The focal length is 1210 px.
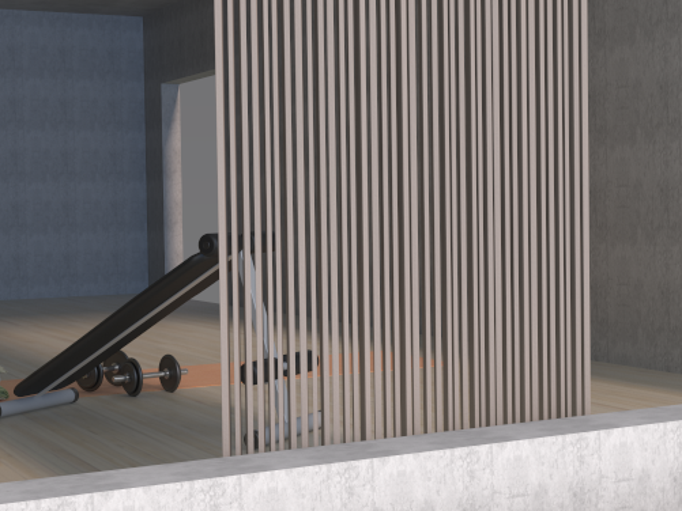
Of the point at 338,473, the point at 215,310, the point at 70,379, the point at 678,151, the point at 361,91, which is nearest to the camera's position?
the point at 338,473

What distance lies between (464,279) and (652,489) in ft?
2.40

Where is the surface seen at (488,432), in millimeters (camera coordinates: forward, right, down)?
(3067, 365, 445)

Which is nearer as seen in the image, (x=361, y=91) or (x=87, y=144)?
(x=361, y=91)

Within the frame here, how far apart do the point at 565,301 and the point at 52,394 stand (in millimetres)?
2552

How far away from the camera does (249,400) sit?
283 centimetres

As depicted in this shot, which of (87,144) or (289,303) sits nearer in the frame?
(289,303)

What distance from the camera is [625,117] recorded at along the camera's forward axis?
245 inches

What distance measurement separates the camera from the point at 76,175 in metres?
11.6

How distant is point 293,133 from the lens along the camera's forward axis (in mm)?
9258

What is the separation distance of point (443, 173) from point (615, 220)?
133 inches

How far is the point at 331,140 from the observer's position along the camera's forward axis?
2926 mm

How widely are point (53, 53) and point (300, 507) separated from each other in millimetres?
9528

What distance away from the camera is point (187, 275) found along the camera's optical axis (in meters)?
4.40

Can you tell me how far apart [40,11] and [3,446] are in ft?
26.1

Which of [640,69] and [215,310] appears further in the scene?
[215,310]

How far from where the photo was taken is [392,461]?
279cm

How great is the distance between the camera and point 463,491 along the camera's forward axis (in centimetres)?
289

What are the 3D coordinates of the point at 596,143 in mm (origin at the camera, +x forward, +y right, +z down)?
(6398, 1321, -584)

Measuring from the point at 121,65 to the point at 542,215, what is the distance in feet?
30.0

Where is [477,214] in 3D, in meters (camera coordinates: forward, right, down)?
(3.19, 0.35, -0.11)

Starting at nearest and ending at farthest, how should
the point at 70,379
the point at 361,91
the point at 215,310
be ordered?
the point at 361,91 → the point at 70,379 → the point at 215,310

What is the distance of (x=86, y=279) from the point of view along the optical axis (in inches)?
460
